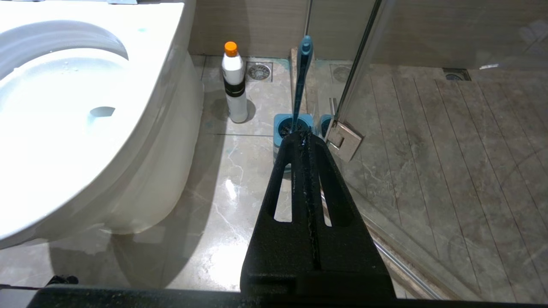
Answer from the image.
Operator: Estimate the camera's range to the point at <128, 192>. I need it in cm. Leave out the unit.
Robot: 55.1
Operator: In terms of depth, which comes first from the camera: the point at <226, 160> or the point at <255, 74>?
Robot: point at <226, 160>
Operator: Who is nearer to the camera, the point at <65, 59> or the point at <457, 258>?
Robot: point at <65, 59>
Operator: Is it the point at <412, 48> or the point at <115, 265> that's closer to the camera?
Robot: point at <412, 48>
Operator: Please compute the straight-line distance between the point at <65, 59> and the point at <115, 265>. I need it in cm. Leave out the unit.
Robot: 49.0
